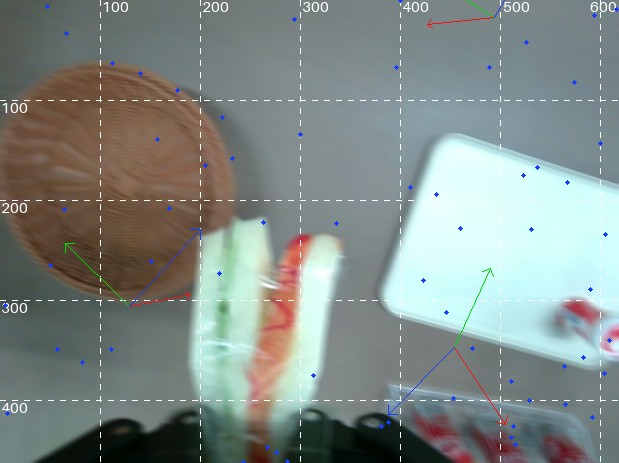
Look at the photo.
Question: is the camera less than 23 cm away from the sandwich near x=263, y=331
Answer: yes

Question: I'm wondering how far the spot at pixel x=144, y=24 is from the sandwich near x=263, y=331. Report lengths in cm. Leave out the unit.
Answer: 51.1

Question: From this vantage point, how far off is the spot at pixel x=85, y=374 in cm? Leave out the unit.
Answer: 57.1

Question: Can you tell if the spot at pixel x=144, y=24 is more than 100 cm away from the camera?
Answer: no

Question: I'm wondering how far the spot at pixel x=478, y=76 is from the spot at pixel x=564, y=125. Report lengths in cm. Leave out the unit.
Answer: 13.8

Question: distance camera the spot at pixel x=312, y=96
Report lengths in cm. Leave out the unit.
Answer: 50.6

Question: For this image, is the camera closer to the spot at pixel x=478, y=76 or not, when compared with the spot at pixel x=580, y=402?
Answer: yes

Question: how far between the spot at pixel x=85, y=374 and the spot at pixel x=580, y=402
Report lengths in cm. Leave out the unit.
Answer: 76.8

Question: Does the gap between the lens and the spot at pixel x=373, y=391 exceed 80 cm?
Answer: no

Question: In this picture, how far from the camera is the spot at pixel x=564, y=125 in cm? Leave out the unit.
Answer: 51.8

